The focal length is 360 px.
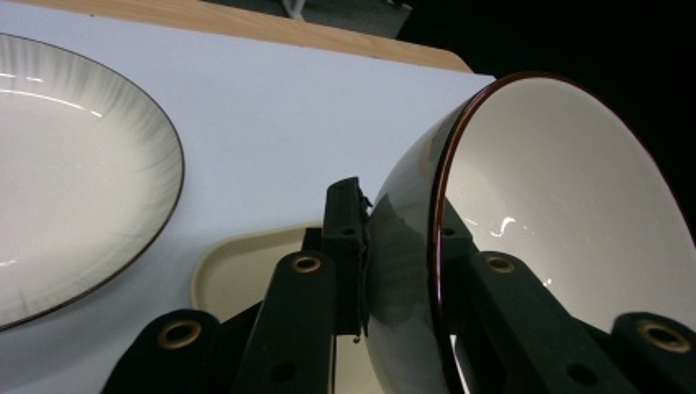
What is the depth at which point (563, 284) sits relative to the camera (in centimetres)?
17.2

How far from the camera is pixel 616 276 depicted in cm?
16.5

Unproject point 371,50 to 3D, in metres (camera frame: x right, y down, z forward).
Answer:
(0.036, -0.223, 0.538)

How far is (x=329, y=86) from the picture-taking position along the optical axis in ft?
1.263

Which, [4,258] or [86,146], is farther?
[86,146]

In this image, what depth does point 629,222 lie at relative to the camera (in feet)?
0.541

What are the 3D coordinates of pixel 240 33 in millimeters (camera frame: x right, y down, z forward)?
(-124, -189, 409)

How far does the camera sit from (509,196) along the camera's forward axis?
0.176m

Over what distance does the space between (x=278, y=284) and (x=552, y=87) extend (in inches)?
5.04

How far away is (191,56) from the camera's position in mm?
315

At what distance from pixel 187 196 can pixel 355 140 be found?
0.169 meters

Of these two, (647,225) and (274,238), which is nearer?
(647,225)

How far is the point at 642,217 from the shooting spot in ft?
0.534

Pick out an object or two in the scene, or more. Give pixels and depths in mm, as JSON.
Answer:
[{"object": "plate", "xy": [74, 173], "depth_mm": 201}, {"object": "bowl", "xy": [526, 238], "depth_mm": 177}]

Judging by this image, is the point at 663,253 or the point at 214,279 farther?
the point at 214,279

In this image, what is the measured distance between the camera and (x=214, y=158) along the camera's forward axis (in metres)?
0.259

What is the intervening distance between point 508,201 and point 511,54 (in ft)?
3.805

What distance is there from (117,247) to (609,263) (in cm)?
23.9
